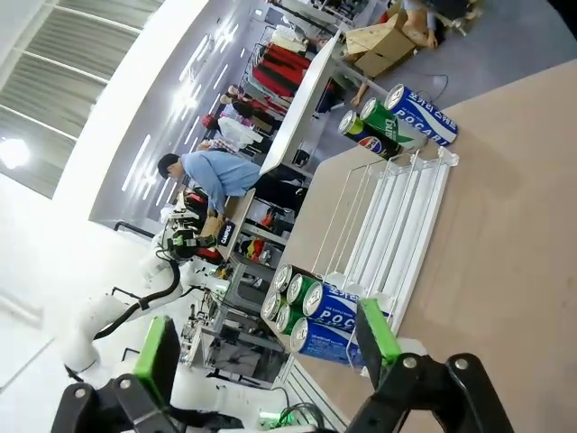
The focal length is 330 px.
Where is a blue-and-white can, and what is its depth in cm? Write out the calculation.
Position in the image: (327, 306)
Endpoints: (325, 324), (337, 288)
Span in the image = sqrt((337 - 325)^2 + (324 - 288)^2) = 38 px
Real span ≈ 5.5 cm
Distance from the camera = focal length * real span / span in the image = 330 * 5.5 / 38 = 47.8 cm
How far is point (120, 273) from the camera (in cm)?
382.7
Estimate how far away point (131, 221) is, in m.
5.13
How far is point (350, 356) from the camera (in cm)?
45.2
